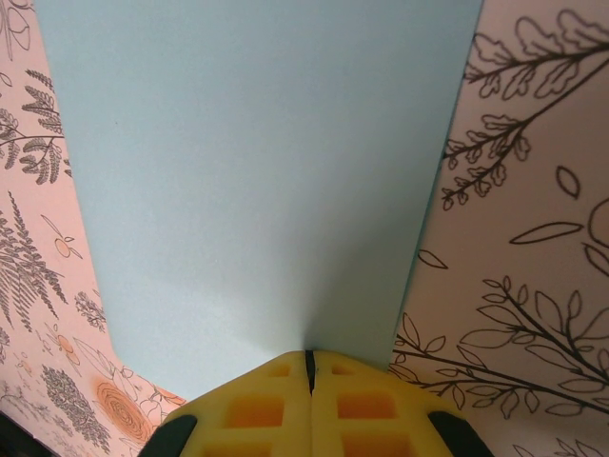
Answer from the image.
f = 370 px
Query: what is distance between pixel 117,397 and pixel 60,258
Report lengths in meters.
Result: 0.074m
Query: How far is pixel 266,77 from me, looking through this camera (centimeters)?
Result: 6.8cm
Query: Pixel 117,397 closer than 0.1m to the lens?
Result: no
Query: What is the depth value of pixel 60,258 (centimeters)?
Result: 14.1cm
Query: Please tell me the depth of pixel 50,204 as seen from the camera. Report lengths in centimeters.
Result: 12.7cm
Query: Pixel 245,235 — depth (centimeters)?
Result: 8.6cm
